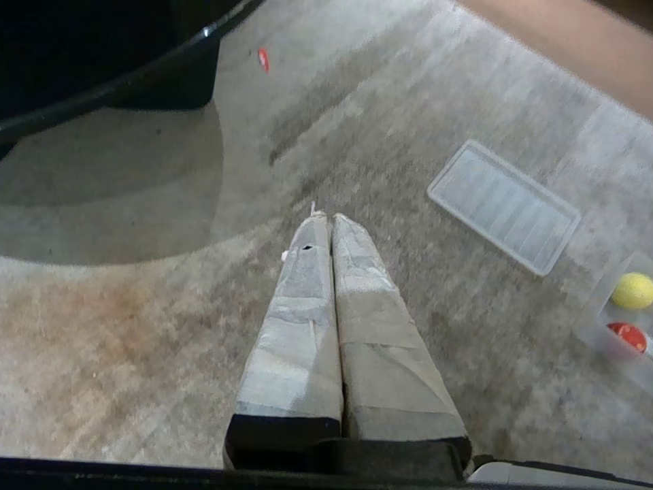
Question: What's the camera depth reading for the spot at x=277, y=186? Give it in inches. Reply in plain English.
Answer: The distance from the camera to the spot at x=277, y=186 is 32.6 in.

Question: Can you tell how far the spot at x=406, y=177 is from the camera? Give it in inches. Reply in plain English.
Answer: The distance from the camera to the spot at x=406, y=177 comes out to 35.0 in.

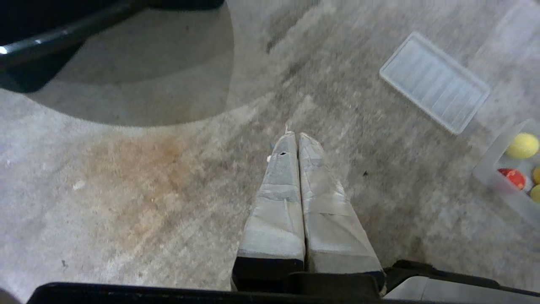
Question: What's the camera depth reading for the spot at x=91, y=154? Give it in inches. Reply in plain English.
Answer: The distance from the camera to the spot at x=91, y=154 is 25.6 in.

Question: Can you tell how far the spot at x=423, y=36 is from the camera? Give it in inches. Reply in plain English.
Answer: The distance from the camera to the spot at x=423, y=36 comes out to 30.6 in.

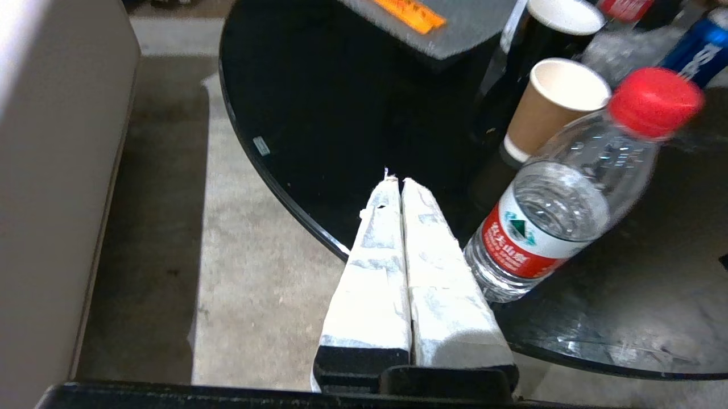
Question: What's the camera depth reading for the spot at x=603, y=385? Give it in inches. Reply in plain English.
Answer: The distance from the camera to the spot at x=603, y=385 is 28.3 in.

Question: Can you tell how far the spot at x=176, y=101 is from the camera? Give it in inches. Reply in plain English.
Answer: The distance from the camera to the spot at x=176, y=101 comes out to 40.2 in.

